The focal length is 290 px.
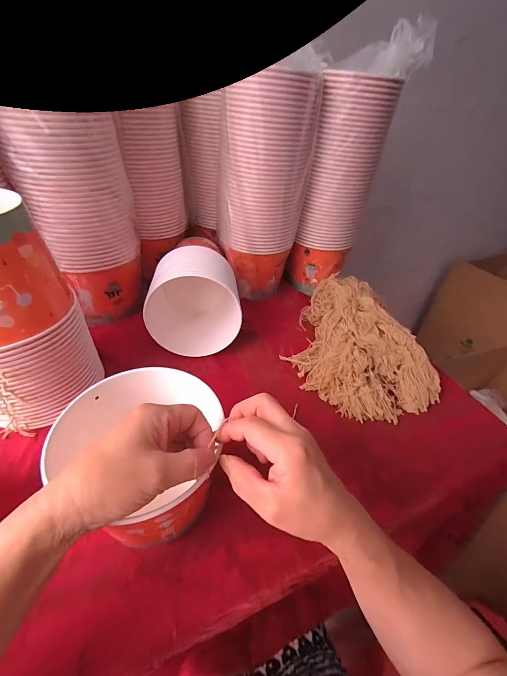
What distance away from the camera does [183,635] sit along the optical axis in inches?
11.01

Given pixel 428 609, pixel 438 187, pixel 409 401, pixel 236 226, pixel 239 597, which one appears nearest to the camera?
pixel 428 609

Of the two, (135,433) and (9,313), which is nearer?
(135,433)

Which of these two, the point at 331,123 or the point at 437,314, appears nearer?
the point at 331,123

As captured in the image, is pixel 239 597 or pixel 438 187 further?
pixel 438 187

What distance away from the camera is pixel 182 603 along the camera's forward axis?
11.44 inches

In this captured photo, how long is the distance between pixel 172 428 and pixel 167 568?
189 mm

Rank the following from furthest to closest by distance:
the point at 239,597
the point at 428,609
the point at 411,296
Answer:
the point at 411,296 > the point at 239,597 > the point at 428,609

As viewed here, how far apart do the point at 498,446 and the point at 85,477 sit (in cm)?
58.1

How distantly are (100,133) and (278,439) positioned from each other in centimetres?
50.3

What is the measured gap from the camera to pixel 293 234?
0.639 metres

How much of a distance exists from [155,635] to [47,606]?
10.6 centimetres

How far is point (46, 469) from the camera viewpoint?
9.82 inches

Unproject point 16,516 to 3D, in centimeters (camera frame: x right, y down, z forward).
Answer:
(-14.7, 11.0, 17.8)

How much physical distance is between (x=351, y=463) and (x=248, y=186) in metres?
0.512

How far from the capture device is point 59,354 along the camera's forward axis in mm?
390

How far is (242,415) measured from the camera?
10.69 inches

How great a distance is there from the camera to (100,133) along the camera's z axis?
432 millimetres

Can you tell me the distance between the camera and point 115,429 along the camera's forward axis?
0.688 feet

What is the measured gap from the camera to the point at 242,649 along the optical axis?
0.407m

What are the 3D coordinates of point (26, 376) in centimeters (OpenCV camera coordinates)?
(-28.5, 4.8, 36.2)

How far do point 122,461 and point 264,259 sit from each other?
526mm

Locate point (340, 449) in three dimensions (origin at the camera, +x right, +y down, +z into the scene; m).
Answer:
(0.131, 0.167, 0.432)
